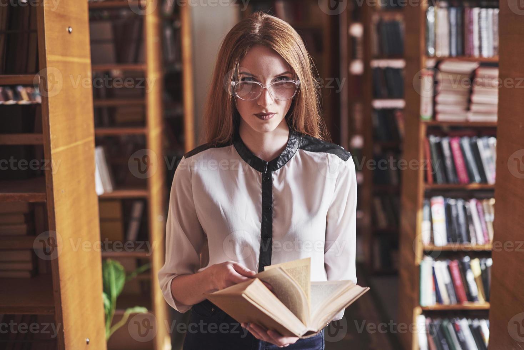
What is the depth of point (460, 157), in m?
2.705
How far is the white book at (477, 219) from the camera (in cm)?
270.5
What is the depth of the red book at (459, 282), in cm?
269.7
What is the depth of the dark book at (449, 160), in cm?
270.1
